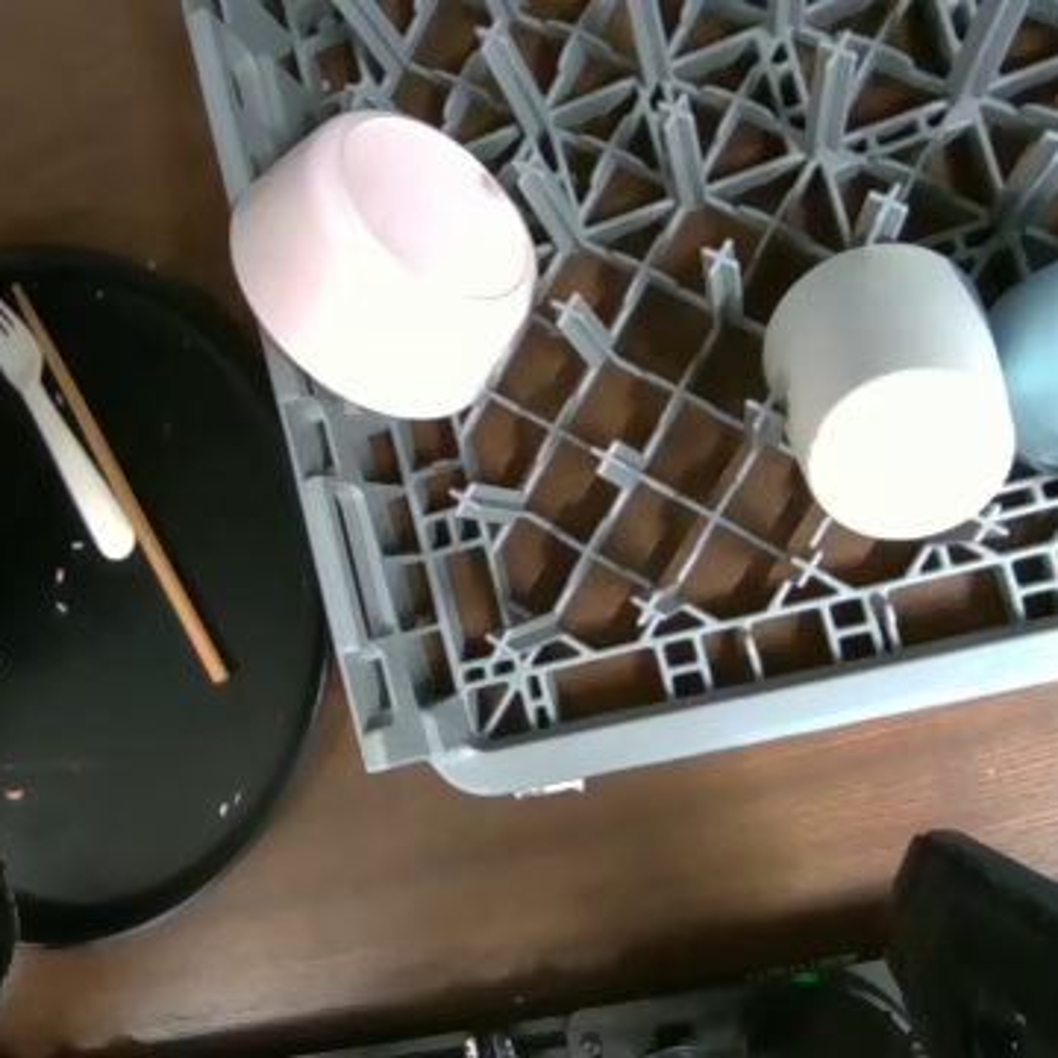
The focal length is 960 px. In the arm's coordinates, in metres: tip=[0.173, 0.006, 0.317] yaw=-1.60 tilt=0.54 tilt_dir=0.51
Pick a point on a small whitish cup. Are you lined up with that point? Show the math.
Small whitish cup: at (877, 348)
Spot straight below the gripper: (678, 636)
Gap right in the picture ≈ 0.064 m
Gap up in the picture ≈ 0.095 m
Picture right, in the arm's axes = (cos(yaw), sin(yaw)) = (cos(-1.60), sin(-1.60)) = (-0.029, -1.000)
Picture up, in the arm's axes = (-sin(yaw), cos(yaw)) = (1.000, -0.029)
Move = gap right × picture right + gap up × picture up = 0.064 × (-0.029, -1.000) + 0.095 × (1.000, -0.029) = (0.093, -0.067) m
New position = tip + move = (0.173, 0.006) + (0.093, -0.067) = (0.266, -0.061) m
Distance to move = √(0.093² + (-0.067)²) = 0.115 m
Lined up (within 0.02 m)? 0.115 ≥ 0.02, so no
